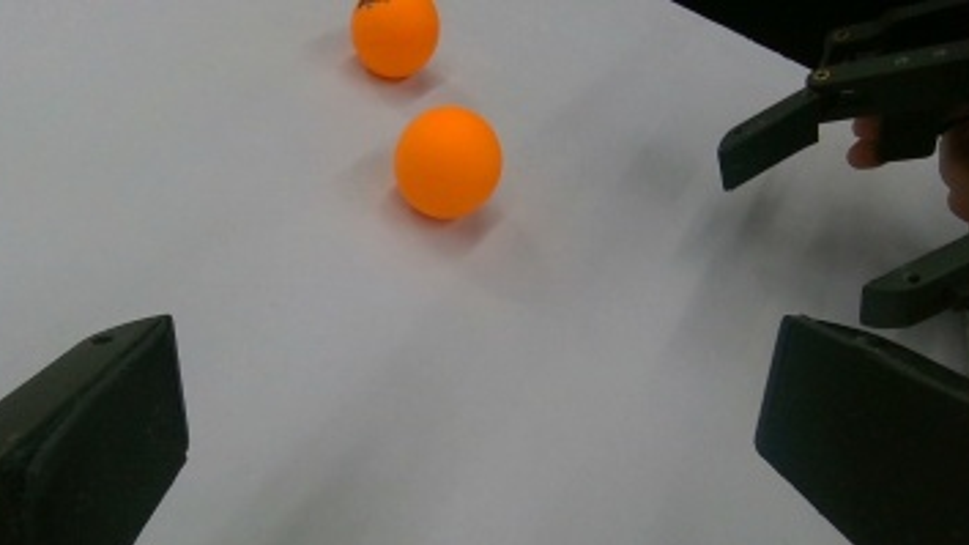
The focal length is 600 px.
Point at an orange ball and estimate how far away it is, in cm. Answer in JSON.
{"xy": [401, 45], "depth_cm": 25.6}
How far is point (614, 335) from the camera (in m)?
0.22
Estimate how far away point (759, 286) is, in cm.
25.2
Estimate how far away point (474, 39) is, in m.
0.32
